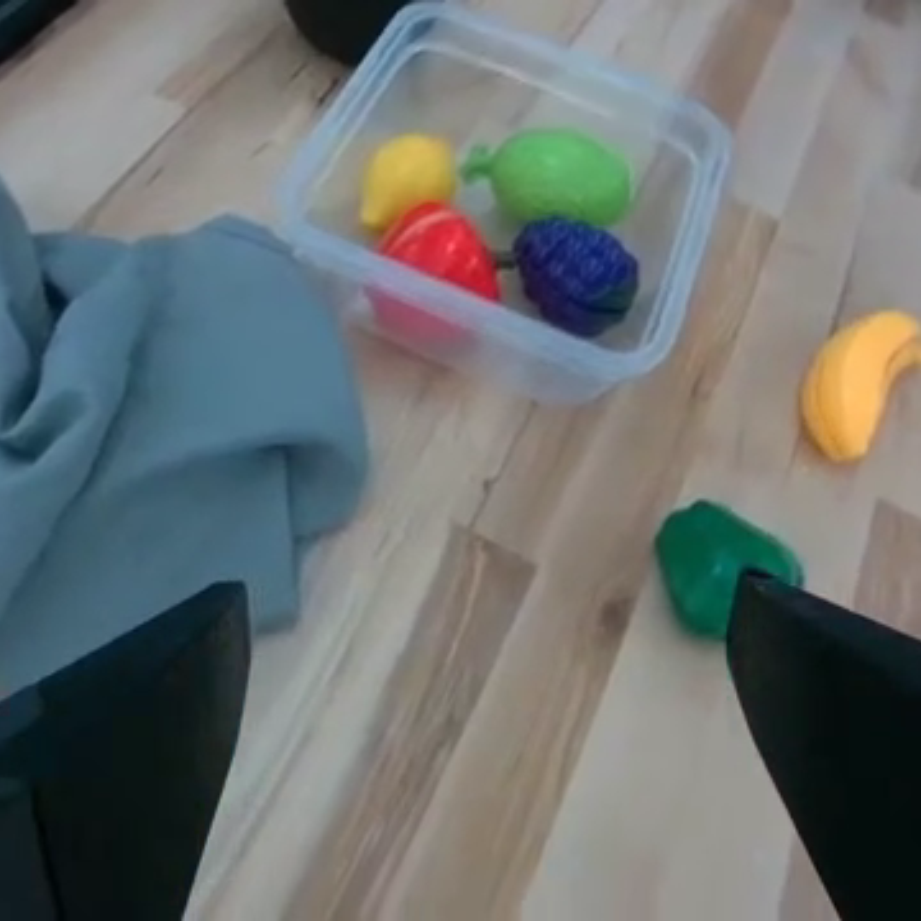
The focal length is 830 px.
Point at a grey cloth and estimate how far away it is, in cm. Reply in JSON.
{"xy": [106, 423], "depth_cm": 27.6}
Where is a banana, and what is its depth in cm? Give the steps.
Pixel: (878, 346)
Endpoints: (818, 352), (886, 398)
Apparent size = √((886 - 818)² + (398 - 352)²) = 82 px
Actual size ≈ 3.7 cm
Depth = focal length × actual size / apparent size = 830 × 3.7 / 82 = 37.5 cm
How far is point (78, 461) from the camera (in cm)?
27.0
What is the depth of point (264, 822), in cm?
28.7
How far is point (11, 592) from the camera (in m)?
0.266
